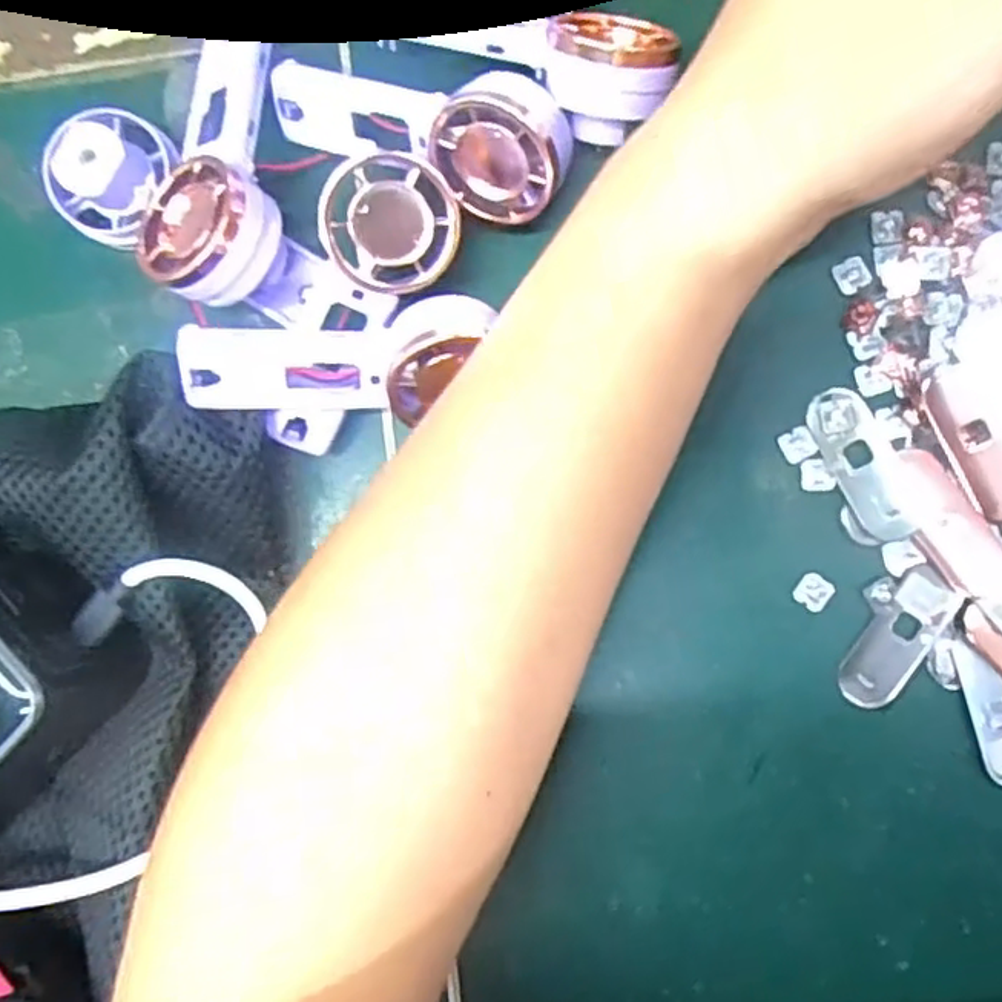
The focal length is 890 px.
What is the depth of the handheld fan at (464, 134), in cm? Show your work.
Edge pixels: (275, 66), (560, 183)
True size ≈ 9.4 cm
Apparent size = √((560 - 275)² + (183 - 66)²) = 308 px
Depth = focal length × true size / apparent size = 890 × 9.4 / 308 = 27.2 cm
